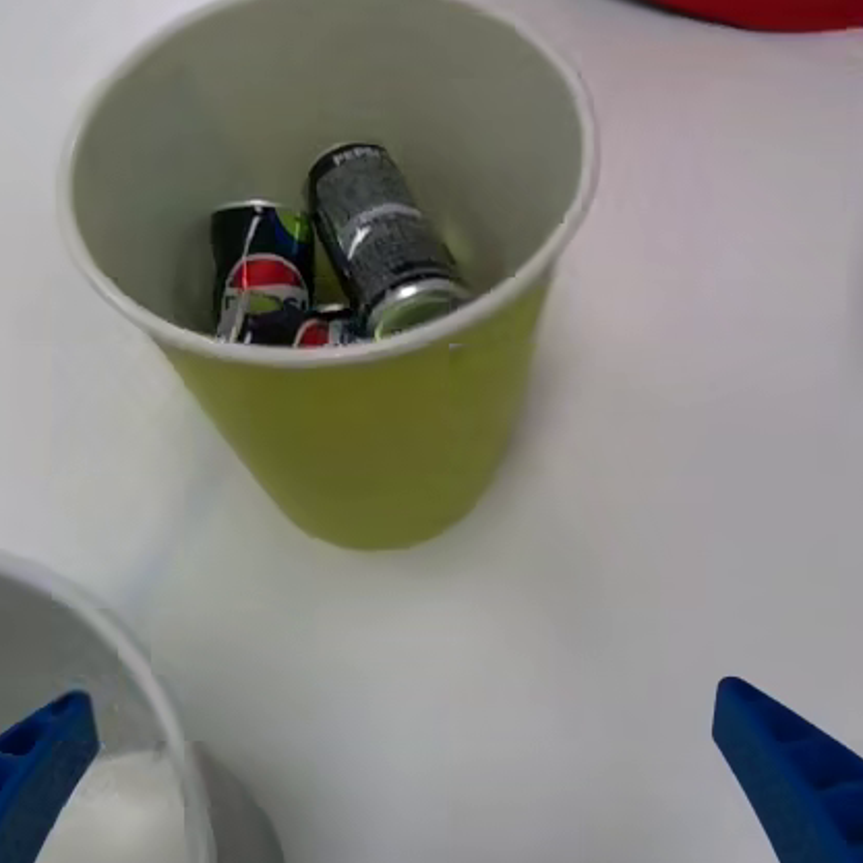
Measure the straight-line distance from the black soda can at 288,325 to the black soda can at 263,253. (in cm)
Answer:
About 3.7 centimeters
